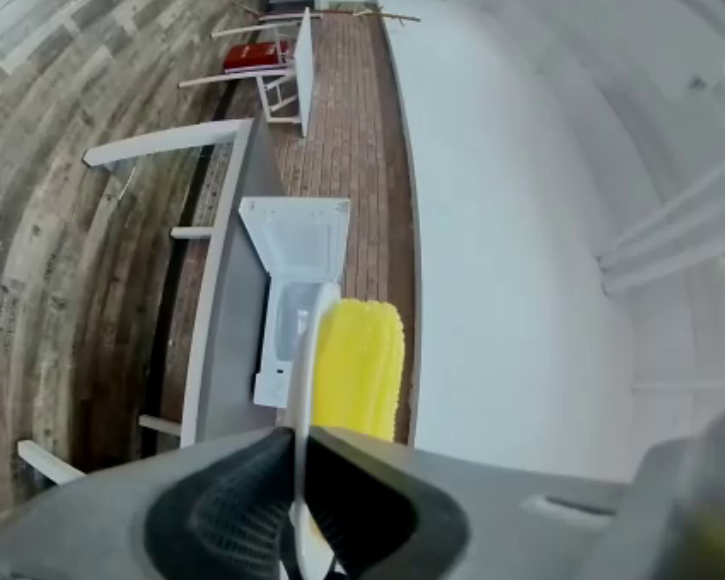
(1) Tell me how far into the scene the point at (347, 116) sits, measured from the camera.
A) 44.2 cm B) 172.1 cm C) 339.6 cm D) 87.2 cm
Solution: B
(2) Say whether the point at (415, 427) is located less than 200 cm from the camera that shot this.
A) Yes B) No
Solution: A
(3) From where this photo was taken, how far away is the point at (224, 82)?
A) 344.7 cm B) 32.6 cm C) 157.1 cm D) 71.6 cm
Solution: C
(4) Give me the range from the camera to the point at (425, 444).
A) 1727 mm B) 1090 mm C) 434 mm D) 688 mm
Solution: B
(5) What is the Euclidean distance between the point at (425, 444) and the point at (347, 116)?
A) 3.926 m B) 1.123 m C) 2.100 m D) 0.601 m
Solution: C
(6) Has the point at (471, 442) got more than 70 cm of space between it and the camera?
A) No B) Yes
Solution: B
